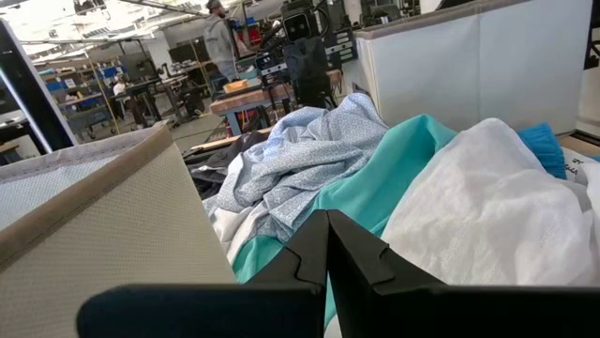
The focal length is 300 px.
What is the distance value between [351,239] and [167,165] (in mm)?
124

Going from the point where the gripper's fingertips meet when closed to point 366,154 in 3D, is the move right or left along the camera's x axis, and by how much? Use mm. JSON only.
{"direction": "right", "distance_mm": 73}

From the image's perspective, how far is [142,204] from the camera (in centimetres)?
14.3

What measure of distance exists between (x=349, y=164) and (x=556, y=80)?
30.9 centimetres

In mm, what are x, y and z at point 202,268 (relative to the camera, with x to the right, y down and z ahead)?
(-61, 58, 183)

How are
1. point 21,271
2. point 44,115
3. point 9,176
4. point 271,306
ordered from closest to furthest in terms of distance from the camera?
point 271,306
point 21,271
point 9,176
point 44,115

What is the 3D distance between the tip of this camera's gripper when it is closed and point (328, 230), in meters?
0.023

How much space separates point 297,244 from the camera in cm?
7.6

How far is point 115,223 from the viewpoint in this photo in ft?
0.416

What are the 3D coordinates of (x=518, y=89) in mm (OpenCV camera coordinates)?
(300, -114, 417)

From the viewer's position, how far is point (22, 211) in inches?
7.39

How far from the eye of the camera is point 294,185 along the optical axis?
407 millimetres

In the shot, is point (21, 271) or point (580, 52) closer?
point (21, 271)

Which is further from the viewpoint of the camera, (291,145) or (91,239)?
(291,145)

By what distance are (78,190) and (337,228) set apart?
0.322 feet

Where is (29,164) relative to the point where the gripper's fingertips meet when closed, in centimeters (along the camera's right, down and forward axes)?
(-17.4, -2.3, 7.1)

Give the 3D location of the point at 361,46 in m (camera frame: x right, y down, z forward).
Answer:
(0.084, -0.177, 0.429)

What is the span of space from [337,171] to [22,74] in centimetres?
227.6

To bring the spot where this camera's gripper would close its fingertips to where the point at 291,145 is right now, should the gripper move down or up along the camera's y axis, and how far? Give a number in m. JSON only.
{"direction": "up", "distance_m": 0.059}

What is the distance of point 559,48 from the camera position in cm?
39.3

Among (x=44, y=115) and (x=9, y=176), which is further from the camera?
(x=44, y=115)

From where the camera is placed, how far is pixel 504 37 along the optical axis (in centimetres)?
38.6

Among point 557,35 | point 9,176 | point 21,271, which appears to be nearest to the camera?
point 21,271

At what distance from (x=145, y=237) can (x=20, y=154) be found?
436.0 centimetres

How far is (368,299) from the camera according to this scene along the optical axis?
0.200 feet

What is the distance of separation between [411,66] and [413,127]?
0.145 m

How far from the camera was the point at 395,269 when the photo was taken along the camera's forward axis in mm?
63
